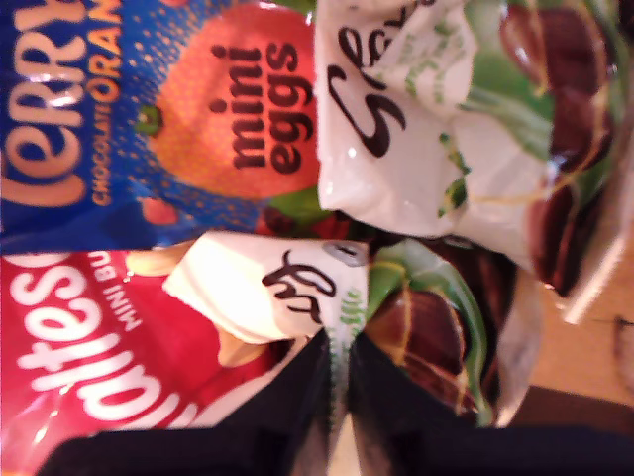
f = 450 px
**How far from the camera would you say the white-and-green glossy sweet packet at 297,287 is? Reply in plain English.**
The white-and-green glossy sweet packet at 297,287 has a depth from the camera of 12.5cm.

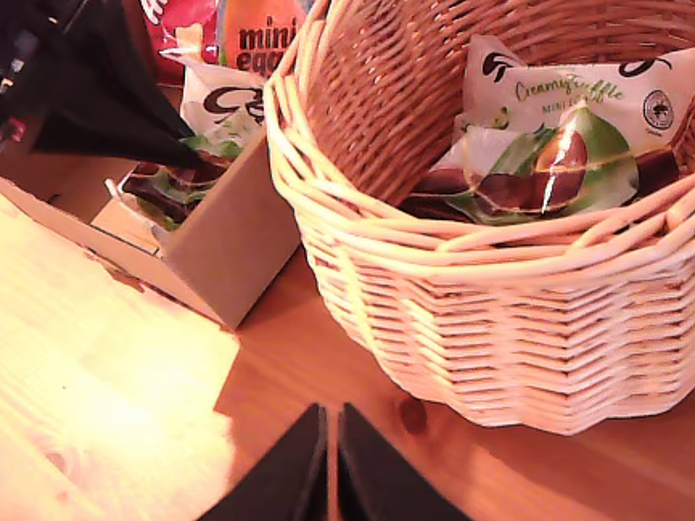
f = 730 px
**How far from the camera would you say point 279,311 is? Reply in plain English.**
Point 279,311 has a depth from the camera of 35.3cm.

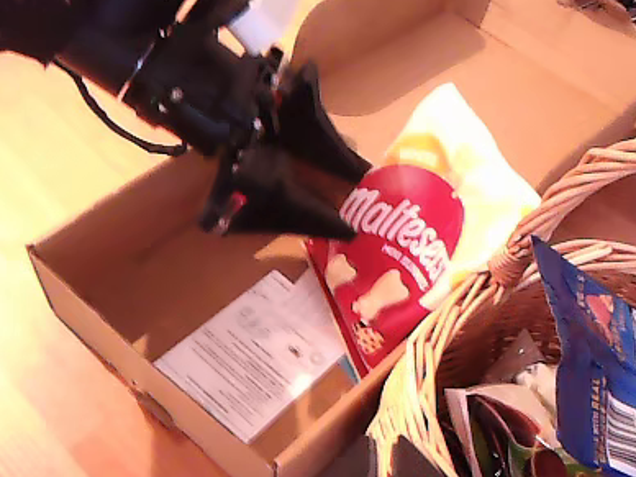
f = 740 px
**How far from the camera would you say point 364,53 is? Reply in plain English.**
Point 364,53 has a depth from the camera of 58.5cm.

